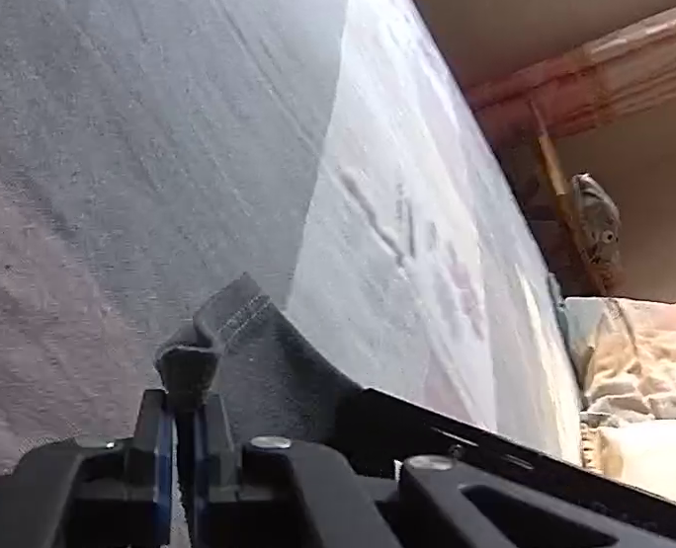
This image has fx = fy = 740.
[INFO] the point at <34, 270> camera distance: 19.3 cm
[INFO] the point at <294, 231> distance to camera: 36.1 cm
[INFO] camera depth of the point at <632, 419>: 125.8 cm
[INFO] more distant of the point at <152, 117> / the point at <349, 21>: The point at <349, 21>
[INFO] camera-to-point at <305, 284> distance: 35.6 cm
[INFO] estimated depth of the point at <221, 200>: 30.5 cm
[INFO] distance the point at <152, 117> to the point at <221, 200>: 4.8 cm
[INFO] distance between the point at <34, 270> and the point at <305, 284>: 17.7 cm
